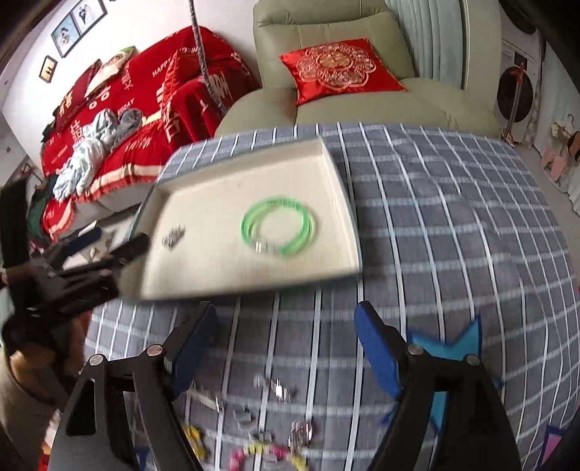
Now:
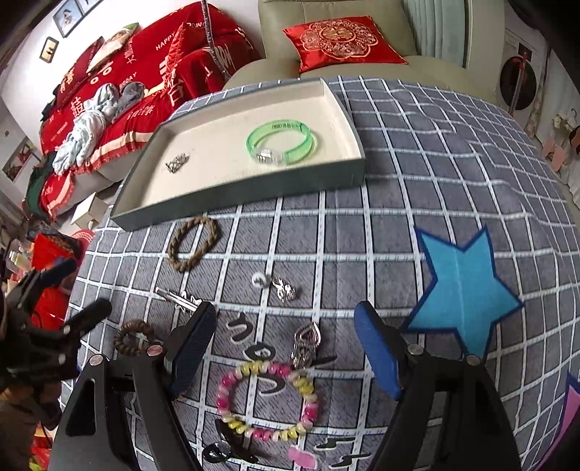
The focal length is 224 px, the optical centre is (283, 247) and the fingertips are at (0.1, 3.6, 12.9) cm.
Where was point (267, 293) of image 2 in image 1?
[267, 391]
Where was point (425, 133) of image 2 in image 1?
[429, 203]
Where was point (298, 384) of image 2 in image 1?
[293, 459]
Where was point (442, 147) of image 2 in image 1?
[445, 220]
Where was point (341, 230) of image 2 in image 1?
[335, 336]
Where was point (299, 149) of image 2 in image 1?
[296, 242]
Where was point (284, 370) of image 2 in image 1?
[282, 451]
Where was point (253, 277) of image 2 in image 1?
[254, 379]
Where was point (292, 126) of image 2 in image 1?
[289, 204]
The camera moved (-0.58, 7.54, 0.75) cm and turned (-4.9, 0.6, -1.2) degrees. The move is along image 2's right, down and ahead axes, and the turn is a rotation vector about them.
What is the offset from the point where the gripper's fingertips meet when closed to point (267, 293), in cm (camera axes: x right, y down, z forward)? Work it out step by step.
In image 1: (267, 391)
Lens distortion: too large to triangulate
Depth by eye: about 16.7 cm
Right of the camera = (x - centre x) * depth / focal length = (267 - 283) * 16.7 / 224 = -1.2 cm
Down from the camera = (y - centre y) * depth / focal length = (293 - 247) * 16.7 / 224 = 3.4 cm
Offset = (right, down, depth) - fingertips = (-1.2, 3.4, 16.7) - (0.1, 3.6, 12.9) = (-1.3, -0.2, 3.8) cm
Would closing now pinch that exact spot? no
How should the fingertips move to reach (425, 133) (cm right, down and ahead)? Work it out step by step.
In image 1: (429, 203)
Lens distortion: too large to triangulate
Depth by eye: about 21.3 cm
Right of the camera: about 18.0 cm
Down from the camera: about -14.5 cm
Offset = (right, down, depth) - fingertips = (18.0, -14.5, 21.3) - (0.1, 3.6, 12.9) = (17.9, -18.1, 8.4) cm
Would closing now pinch that exact spot? no
